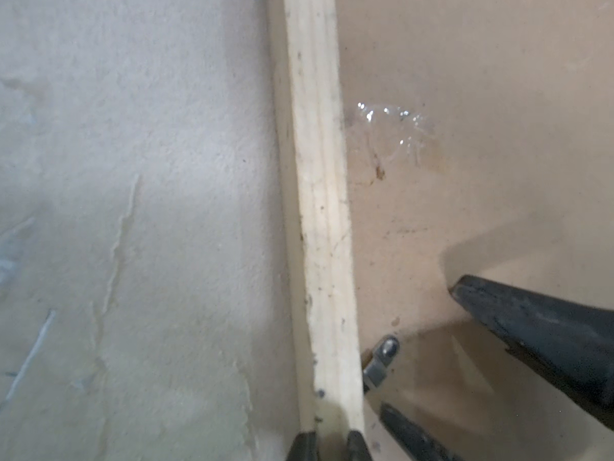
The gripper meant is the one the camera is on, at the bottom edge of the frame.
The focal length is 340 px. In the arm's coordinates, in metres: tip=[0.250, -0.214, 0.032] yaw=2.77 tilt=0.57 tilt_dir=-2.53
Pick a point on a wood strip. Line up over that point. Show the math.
Wood strip: pixel (309, 256)
Going straight down, the gripper lands at: (327, 453)
Offset right in the image ≈ -0.006 m
Offset up in the image ≈ 0.050 m
Image right, in the arm's axes = (cos(yaw), sin(yaw)) = (cos(2.77), sin(2.77)) = (-0.932, 0.363)
Image up, in the arm's axes = (-sin(yaw), cos(yaw)) = (-0.363, -0.932)
Move = offset right · image right + offset up · image up = -0.006 · (-0.932, 0.363) + 0.050 · (-0.363, -0.932) = (-0.013, -0.049) m
Target = tip + move = (0.250, -0.214) + (-0.013, -0.049) = (0.237, -0.263) m
Length of the move = √((-0.013)² + (-0.049)²) = 0.051 m
Lined up before the move (within 0.02 m)? 0.051 ≥ 0.02, so no
